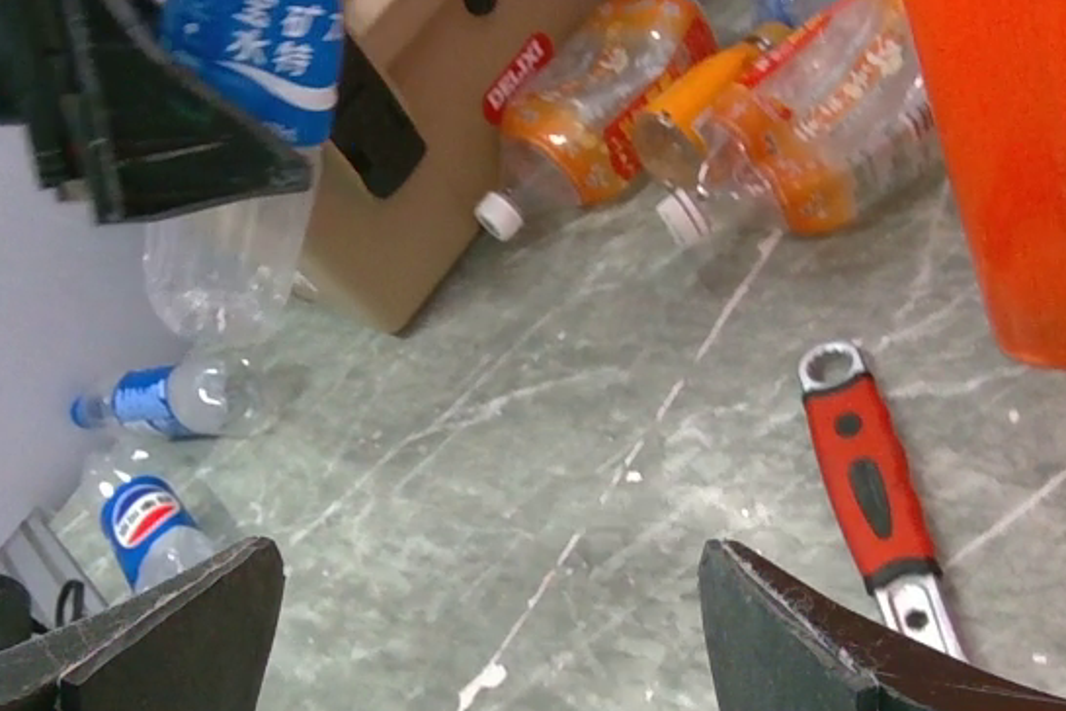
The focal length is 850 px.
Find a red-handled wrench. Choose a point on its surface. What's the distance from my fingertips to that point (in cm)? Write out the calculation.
Where the fingertips would meet: at (490, 558), depth ≈ 14.9 cm
Red-handled wrench: at (861, 460), depth ≈ 37.1 cm
Forward = object depth − fingertip depth = 37.1 − 14.9 = 22.2 cm
Right of the fingertips ≈ 15.5 cm
Down from the fingertips ≈ -1.5 cm
Distance = √(forward² + right² + down²) = √(22.2² + 15.5² + (-1.5)²) = 27.1 cm
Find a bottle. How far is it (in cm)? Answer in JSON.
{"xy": [643, 40], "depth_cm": 55.5}
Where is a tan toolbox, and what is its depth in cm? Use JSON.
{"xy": [401, 186], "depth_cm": 54.3}
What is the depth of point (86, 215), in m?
0.72
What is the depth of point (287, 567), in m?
0.55
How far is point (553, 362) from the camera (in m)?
0.53
